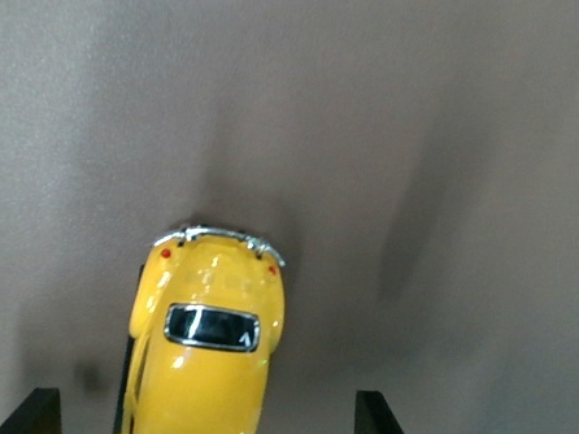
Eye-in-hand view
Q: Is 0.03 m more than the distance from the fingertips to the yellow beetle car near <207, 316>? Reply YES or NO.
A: NO
